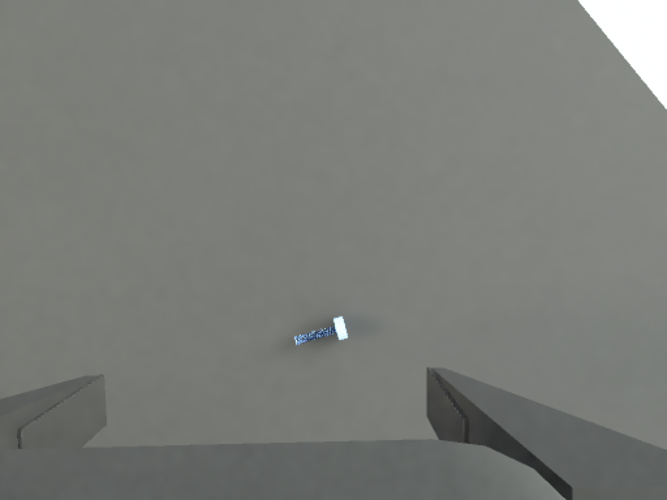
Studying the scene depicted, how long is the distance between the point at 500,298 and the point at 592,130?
0.087m

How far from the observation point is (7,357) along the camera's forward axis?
17.2cm

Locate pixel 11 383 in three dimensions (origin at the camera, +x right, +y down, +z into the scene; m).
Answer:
(-0.141, 0.058, 0.173)

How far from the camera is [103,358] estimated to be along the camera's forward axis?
175mm

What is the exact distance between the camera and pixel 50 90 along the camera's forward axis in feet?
0.544

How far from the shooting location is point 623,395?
190 mm

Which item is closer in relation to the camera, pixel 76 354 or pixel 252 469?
pixel 252 469

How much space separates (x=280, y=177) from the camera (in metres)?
0.174

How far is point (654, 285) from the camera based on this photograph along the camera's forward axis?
7.37 inches

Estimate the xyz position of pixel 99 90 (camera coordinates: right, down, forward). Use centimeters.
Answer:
(-9.9, -6.7, 16.7)

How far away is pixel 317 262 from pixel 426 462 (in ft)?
0.469

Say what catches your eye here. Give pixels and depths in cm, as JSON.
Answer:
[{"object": "bolt", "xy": [325, 332], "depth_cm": 17.4}]

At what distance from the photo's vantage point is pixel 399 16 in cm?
17.2

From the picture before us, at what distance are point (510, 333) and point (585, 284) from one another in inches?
1.67

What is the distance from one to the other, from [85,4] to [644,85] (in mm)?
247

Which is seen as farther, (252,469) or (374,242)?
(374,242)

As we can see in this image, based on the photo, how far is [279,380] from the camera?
7.08 inches

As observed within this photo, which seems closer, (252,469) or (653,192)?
(252,469)
